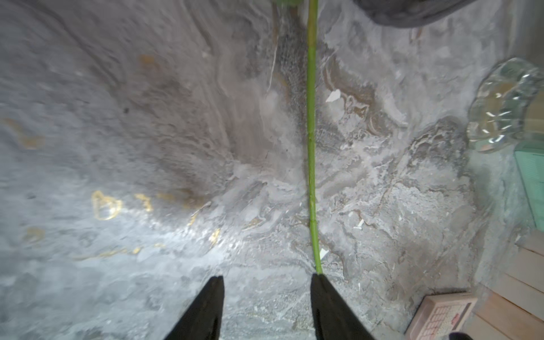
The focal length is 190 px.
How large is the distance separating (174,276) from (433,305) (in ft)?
1.22

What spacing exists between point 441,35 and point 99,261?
29.1cm

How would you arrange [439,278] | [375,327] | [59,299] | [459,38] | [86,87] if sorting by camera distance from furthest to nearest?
1. [439,278]
2. [375,327]
3. [459,38]
4. [59,299]
5. [86,87]

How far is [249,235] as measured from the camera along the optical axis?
145 millimetres

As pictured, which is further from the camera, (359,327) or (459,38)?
(459,38)

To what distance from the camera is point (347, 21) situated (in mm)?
125

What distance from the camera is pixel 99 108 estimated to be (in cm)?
9.3

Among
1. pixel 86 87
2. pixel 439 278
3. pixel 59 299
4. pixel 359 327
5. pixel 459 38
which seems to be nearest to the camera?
pixel 359 327

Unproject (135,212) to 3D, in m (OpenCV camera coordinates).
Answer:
(-0.077, 0.021, 0.111)

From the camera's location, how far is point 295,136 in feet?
0.44

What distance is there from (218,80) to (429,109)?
19.3cm

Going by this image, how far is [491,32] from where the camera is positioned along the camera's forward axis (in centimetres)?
17.7

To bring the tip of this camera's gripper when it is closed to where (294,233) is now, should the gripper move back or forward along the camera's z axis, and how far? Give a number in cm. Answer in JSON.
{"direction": "forward", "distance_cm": 6.6}

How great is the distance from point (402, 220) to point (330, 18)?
0.20m

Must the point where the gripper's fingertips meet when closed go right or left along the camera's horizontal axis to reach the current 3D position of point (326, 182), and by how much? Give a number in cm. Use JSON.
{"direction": "right", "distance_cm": 4.9}

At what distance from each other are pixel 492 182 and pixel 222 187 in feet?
1.24

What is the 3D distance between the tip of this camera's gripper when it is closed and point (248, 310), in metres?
0.10

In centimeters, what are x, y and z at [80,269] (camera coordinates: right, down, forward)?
(-10.8, 5.2, 11.0)

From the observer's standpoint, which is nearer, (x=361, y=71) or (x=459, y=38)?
(x=361, y=71)

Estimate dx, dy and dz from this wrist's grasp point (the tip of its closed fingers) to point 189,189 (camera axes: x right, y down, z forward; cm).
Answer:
(-4.9, -4.1, 2.4)

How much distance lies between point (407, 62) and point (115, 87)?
201 mm

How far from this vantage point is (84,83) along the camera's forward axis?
0.09 meters

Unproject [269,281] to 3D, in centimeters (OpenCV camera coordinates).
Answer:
(0.2, 8.7, 16.6)

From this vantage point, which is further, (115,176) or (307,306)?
(307,306)

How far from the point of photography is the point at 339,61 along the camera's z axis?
5.16 inches

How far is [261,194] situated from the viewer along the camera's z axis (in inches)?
5.46

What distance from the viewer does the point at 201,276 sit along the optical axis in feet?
0.46
